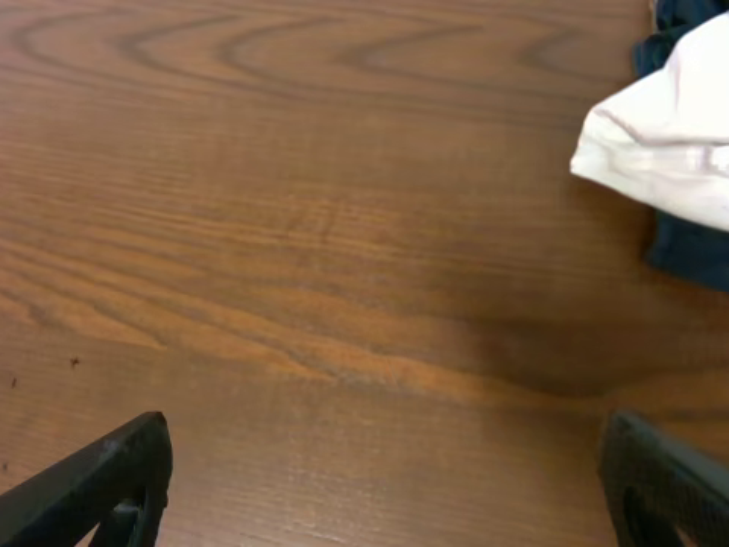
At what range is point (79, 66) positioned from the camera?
0.425 meters

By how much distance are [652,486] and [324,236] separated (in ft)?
0.852

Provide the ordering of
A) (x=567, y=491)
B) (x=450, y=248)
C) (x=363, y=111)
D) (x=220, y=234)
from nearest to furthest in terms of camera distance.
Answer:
(x=567, y=491)
(x=450, y=248)
(x=220, y=234)
(x=363, y=111)

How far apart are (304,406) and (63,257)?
20.3 centimetres

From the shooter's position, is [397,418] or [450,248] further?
[450,248]

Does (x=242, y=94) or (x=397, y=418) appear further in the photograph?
(x=242, y=94)

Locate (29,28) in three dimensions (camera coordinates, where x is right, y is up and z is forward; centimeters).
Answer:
(-30.6, 22.5, 45.7)

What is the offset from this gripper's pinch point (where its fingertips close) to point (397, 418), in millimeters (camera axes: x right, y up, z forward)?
(15, -43, 170)

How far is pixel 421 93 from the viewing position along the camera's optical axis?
1.175 feet

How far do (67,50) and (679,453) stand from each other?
52.5cm

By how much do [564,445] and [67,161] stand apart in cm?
39.2

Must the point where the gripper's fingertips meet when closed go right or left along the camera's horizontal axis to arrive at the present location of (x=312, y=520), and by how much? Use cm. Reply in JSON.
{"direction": "left", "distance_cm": 2.9}

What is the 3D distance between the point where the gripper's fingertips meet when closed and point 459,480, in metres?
0.173

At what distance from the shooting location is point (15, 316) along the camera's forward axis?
0.326 metres

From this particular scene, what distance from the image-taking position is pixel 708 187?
24.0cm

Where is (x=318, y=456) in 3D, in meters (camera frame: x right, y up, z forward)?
(-0.024, -0.097, 0.262)

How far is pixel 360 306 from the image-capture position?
295mm

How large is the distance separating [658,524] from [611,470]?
0.038ft

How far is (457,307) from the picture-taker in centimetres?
28.5

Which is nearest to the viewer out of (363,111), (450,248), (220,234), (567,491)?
(567,491)

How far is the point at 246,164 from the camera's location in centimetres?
35.3

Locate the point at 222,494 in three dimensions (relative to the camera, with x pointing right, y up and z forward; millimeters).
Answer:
(-74, -116, 261)

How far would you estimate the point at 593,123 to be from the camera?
0.282 meters

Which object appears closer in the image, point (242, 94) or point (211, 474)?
point (211, 474)

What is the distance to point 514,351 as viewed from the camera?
0.885ft

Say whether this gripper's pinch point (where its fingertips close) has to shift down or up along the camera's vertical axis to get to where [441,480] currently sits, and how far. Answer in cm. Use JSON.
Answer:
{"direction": "down", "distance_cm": 7.1}

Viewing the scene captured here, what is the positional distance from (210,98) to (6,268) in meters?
0.188
